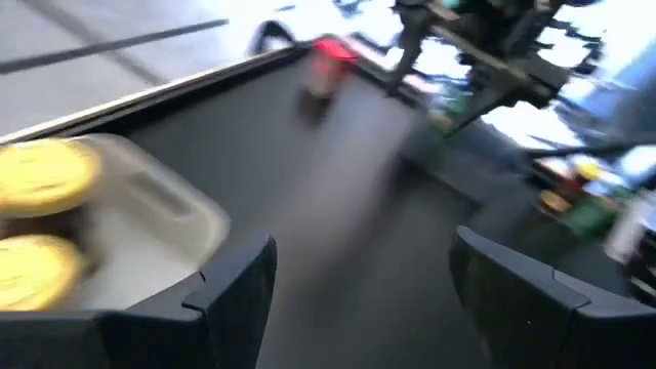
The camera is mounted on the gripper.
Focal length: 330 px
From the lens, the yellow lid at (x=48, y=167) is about 0.195 m away.
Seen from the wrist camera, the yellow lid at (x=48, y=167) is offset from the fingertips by 0.178 m left.
